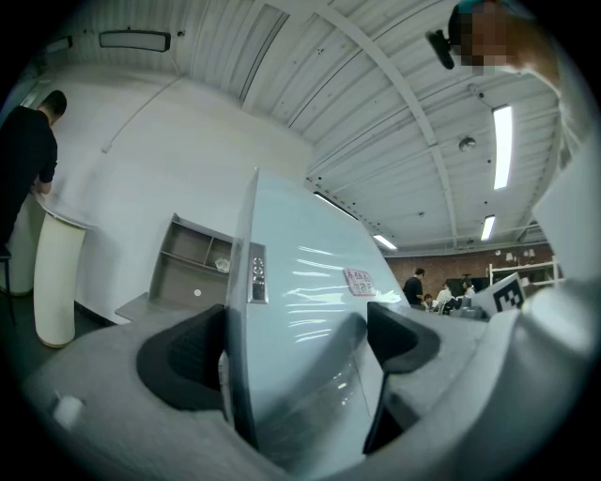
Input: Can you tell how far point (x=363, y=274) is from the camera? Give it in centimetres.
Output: Depth: 13 centimetres.
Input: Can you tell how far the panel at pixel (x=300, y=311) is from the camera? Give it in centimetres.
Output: Depth: 8 centimetres.
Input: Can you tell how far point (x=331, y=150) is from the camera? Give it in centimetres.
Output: Depth: 185 centimetres.
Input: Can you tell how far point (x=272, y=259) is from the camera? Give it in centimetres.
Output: Depth: 9 centimetres.
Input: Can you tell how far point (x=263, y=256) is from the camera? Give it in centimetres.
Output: Depth: 9 centimetres.
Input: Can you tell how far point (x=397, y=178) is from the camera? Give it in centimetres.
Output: Depth: 199 centimetres.
